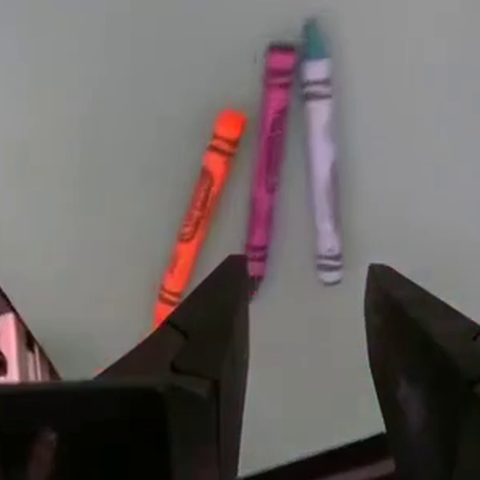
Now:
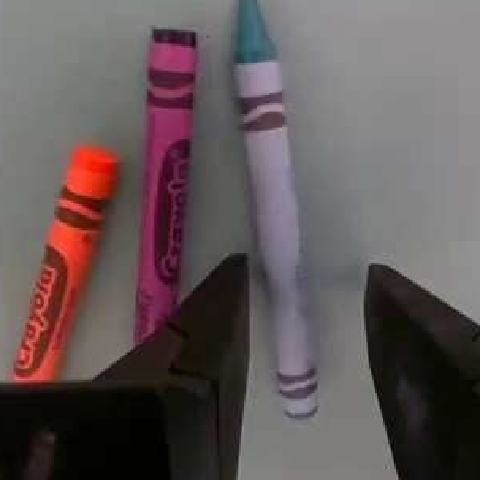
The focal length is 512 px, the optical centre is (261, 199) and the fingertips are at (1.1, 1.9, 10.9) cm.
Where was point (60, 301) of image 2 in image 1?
[208, 199]
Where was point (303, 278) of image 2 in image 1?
[334, 193]
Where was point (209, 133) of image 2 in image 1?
[295, 102]
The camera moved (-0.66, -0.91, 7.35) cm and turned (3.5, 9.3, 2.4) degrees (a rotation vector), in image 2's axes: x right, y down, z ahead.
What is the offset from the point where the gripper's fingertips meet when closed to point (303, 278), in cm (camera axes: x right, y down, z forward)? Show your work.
In image 1: (334, 193)
Lens distortion: small
With the camera's turn undone = (334, 193) rotated by (-3.5, -9.3, -2.4) degrees = (251, 223)
Disparity in y = 223 − 278 = -55 px
Pixels from centre = 223 − 199 = 24 px
Depth = (focal length × move down − pixels from centre × move ahead) / disparity = (512 × (-0.91) − 24 × 7.35) / (-55) = (-465.92 − 176.4) / (-55) = -642.32 / (-55) = 11.7 cm
Right of the camera = (x − centre x) × depth / focal length = (303 − 261) × 11.7 / 512 = 1.0 cm
Down from the camera = (y − centre y) × depth / focal length = (278 − 199) × 11.7 / 512 = 1.8 cm
From the fingertips = (right, down, depth) − fingertips = (1.0, 1.8, 11.7) − (1.1, 1.9, 10.9) = (-0.1, -0.1, 0.8) cm
Between the fingers? maybe
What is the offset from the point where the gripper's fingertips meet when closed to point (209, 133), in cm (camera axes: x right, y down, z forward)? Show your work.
In image 1: (295, 102)
Lens distortion: small
With the camera's turn undone = (295, 102) rotated by (-3.5, -9.3, -2.4) degrees = (208, 134)
Disparity in x = 208 − 209 = -1 px, too small to triangulate
Depth ≈ 10.0 cm
Right of the camera = (x − centre x) × depth / focal length = (209 − 261) × 10.0 / 512 = -1.0 cm
Down from the camera = (y − centre y) × depth / focal length = (133 − 199) × 10.0 / 512 = -1.3 cm
From the fingertips = (right, down, depth) − fingertips = (-1.0, -1.3, 10.0) − (1.1, 1.9, 10.9) = (-2.1, -3.2, -0.9) cm
Between the fingers? no
